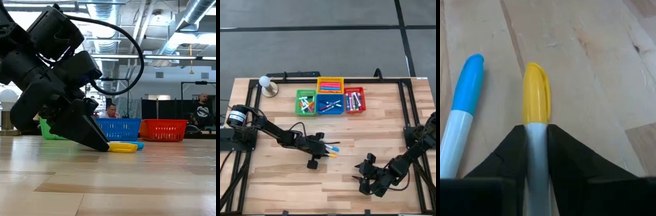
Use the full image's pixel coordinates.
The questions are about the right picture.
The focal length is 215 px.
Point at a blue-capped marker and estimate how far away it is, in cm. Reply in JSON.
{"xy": [462, 107], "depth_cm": 9.9}
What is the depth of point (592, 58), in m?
0.113
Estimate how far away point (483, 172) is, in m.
0.061
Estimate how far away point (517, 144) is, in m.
0.082
